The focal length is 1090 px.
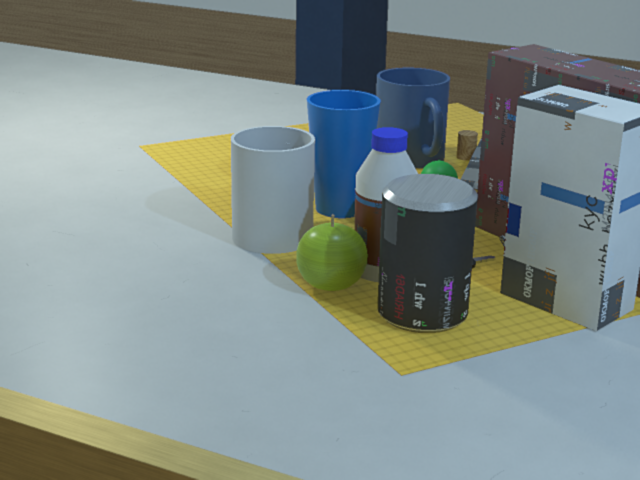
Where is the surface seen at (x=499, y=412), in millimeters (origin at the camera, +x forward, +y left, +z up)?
(761, -125, -120)

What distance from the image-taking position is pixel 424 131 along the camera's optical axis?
121.2 centimetres

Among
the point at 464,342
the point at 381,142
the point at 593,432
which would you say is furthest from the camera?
the point at 381,142

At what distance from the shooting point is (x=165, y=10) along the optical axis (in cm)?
632.4

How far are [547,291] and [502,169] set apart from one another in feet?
0.55

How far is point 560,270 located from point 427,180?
0.429 ft

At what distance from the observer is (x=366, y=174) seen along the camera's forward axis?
0.92 meters

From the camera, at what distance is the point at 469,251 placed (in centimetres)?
85.2

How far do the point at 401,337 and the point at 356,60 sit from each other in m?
2.82

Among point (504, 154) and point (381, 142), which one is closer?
point (381, 142)

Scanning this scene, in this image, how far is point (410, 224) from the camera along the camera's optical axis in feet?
2.72

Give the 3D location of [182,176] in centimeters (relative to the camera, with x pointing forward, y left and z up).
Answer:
(118.9, 14.9, 6.9)

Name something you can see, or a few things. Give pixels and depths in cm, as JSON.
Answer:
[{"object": "can", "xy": [426, 252], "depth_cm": 83.4}, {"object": "box", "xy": [574, 206], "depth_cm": 85.5}]

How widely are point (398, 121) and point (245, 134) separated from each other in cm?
24.6

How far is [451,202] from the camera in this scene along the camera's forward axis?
0.82m

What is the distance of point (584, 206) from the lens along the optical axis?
849 millimetres

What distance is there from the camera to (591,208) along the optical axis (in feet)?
2.77

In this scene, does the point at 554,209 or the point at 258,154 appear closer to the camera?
the point at 554,209
